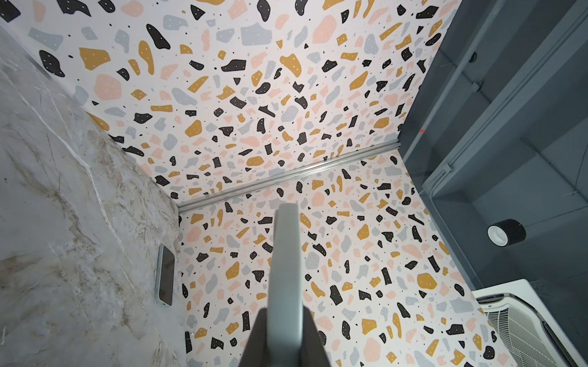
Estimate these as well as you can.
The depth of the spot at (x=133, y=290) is 486 millimeters.
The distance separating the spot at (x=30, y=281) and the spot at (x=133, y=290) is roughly 221 millimeters.
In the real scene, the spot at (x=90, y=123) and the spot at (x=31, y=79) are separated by 121 millimeters, point to point.
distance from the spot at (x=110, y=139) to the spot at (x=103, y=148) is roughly 57 millimeters
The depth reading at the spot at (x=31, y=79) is 375 millimeters.
